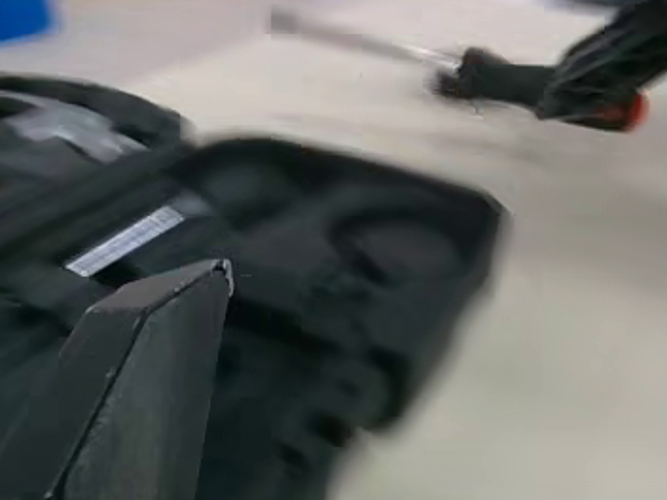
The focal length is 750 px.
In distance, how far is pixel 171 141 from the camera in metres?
0.295

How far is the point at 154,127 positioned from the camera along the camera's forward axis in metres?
0.325

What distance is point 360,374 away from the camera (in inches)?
7.38

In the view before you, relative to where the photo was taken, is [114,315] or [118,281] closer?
[114,315]

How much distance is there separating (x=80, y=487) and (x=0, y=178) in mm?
229

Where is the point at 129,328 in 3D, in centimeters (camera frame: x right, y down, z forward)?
(-2.0, 0.8, 7.6)

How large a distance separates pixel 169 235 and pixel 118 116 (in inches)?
4.25

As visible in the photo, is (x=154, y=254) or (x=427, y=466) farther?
(x=154, y=254)

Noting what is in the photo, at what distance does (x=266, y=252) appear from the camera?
9.15 inches

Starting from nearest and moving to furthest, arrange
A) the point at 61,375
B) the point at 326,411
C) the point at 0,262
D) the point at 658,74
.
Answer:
1. the point at 61,375
2. the point at 326,411
3. the point at 0,262
4. the point at 658,74

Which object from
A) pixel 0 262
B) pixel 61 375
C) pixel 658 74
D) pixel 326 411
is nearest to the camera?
pixel 61 375

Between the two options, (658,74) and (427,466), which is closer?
(427,466)

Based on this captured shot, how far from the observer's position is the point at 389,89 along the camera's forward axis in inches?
16.85

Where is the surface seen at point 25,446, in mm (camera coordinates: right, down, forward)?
(-25, 16, 65)

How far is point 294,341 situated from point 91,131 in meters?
0.156

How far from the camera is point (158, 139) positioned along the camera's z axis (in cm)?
32.2

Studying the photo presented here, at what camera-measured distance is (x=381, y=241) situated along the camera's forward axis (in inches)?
9.76

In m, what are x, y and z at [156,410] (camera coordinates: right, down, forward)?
(-0.018, 0.016, 0.078)

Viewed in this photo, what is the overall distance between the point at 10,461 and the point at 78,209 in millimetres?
189

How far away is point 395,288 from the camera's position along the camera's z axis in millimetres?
221

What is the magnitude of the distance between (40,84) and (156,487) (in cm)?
30.9

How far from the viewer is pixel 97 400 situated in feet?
0.223
